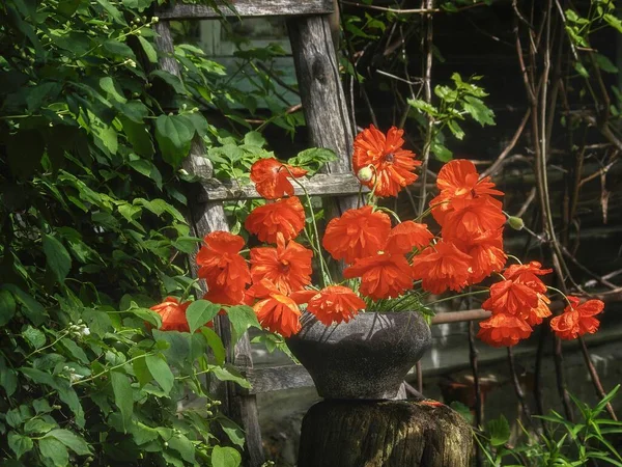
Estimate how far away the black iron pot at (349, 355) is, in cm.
503.1
